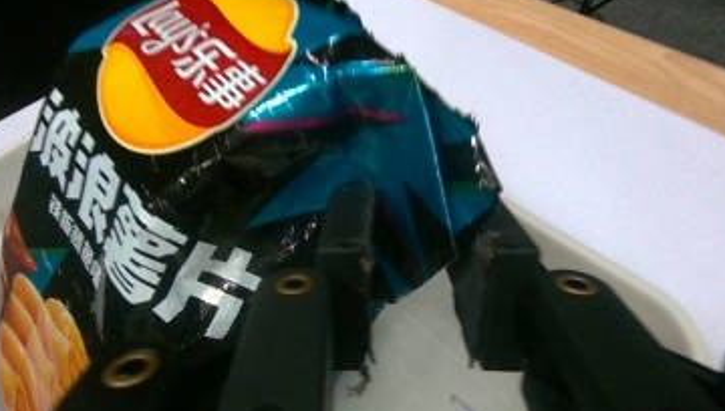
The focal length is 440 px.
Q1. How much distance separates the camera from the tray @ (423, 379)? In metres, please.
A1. 0.187 m

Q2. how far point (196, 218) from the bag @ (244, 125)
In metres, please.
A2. 0.023 m

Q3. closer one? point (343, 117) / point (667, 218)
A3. point (343, 117)

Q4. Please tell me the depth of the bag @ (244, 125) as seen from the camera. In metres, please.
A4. 0.092 m

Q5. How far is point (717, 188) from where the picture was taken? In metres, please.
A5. 0.219 m

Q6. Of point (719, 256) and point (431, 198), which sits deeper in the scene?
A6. point (719, 256)

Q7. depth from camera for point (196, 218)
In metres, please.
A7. 0.094 m

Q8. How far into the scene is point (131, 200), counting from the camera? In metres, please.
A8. 0.097 m

